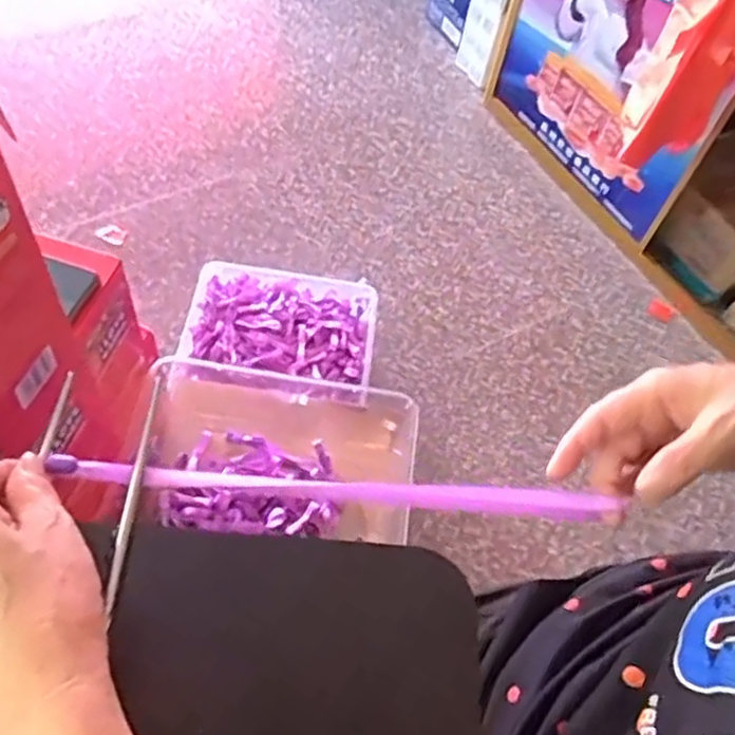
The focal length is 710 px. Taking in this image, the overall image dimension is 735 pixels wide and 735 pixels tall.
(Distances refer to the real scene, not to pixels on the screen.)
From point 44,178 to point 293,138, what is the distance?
56.0cm

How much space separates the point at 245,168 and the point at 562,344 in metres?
0.807

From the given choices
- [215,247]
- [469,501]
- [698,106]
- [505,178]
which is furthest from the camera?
[505,178]

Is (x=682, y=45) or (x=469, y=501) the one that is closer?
(x=469, y=501)

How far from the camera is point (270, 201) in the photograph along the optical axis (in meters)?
1.568

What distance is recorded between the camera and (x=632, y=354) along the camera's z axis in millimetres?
1446

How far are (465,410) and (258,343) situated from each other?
40.8 centimetres

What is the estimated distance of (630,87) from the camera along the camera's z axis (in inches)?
56.58

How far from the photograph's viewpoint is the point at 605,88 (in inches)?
58.44

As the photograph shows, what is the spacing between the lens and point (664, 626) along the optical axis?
31.8 cm

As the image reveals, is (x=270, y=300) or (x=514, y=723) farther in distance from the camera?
(x=270, y=300)

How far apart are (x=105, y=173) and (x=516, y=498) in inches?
57.13

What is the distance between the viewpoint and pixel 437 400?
1313 mm

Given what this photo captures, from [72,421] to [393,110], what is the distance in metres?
1.380

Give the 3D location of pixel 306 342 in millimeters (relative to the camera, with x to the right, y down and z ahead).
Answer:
(-100, -41, 1167)

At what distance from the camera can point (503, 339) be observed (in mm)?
1418

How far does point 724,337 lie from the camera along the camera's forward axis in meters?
1.500

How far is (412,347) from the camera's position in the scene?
135.7 cm

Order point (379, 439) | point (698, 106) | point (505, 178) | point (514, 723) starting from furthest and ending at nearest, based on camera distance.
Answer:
1. point (505, 178)
2. point (698, 106)
3. point (379, 439)
4. point (514, 723)

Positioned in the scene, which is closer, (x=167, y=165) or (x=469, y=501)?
(x=469, y=501)

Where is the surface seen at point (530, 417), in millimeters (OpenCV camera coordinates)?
(306, 94, 1324)

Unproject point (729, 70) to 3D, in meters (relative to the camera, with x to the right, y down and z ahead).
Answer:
(0.622, -0.511, 1.215)

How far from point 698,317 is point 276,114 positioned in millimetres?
1091
